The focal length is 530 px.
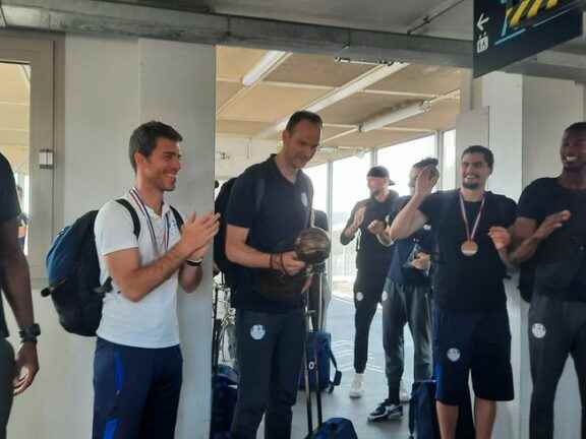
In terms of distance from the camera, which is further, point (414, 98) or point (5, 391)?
point (414, 98)

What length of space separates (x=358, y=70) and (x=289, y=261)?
10.0 feet

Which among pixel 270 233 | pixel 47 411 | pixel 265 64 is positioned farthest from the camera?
pixel 265 64

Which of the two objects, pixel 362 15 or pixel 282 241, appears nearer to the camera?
pixel 282 241

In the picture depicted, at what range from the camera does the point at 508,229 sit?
9.85 ft

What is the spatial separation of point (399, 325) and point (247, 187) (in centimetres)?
229

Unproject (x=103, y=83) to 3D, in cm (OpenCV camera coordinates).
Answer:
(-107, -77, 291)

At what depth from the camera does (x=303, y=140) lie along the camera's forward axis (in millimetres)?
2469

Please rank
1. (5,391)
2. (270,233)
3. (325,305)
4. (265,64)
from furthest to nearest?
1. (325,305)
2. (265,64)
3. (270,233)
4. (5,391)

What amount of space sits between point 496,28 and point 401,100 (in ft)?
12.6

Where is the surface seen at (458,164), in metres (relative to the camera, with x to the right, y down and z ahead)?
(1.23, -0.41, 4.01)

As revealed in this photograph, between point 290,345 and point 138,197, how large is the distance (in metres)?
1.00

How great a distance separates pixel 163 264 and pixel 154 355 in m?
0.35

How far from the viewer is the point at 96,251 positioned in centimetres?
199

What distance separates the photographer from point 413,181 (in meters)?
4.32

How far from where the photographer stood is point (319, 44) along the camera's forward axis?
2.98 m

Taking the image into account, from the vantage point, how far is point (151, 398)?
6.54 ft

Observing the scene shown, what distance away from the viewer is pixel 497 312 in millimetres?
2860

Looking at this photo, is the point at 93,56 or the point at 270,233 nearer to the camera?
the point at 270,233

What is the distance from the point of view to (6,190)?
167 cm

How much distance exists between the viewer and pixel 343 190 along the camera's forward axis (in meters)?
12.2

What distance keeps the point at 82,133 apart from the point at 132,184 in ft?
1.28

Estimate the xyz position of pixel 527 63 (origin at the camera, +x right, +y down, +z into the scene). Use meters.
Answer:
(1.44, -0.96, 3.33)
